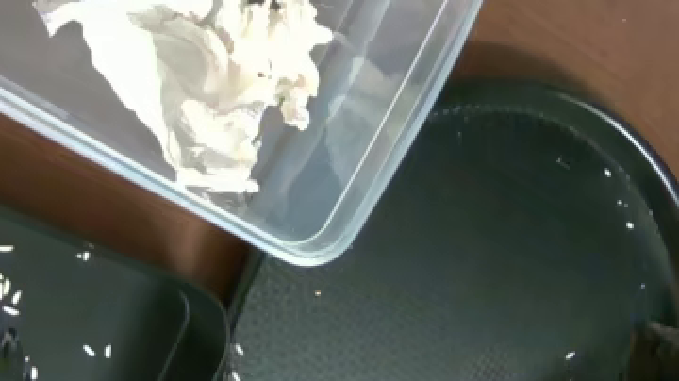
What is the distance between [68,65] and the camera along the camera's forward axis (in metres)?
0.269

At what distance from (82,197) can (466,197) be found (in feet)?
0.700

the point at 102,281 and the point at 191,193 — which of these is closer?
the point at 191,193

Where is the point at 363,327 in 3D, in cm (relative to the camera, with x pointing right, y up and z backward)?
(1.3, -7.5, -34.4)

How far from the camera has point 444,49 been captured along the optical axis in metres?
0.237

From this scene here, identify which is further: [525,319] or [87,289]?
[525,319]

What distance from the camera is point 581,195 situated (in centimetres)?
40.6

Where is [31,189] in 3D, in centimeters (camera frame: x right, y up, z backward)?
(-13.8, 0.1, -27.1)

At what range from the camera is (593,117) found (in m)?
0.389

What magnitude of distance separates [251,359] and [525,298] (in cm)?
17.8

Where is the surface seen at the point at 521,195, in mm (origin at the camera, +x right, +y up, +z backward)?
(113, -2, -385)

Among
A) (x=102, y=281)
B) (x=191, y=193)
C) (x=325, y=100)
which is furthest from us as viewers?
(x=325, y=100)

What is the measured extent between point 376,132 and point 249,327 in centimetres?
13.5

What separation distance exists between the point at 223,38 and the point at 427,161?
0.142 m

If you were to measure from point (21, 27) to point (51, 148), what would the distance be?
0.055 m

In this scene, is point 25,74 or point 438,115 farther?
point 438,115

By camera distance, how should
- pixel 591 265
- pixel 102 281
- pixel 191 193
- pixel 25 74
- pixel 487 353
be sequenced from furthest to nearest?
pixel 591 265 → pixel 487 353 → pixel 102 281 → pixel 25 74 → pixel 191 193

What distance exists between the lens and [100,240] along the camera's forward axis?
284mm

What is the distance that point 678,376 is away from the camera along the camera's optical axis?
0.083 m

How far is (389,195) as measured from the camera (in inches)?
13.62

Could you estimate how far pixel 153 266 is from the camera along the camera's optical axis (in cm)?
28.9

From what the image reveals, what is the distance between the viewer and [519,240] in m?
0.387

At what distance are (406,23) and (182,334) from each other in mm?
182
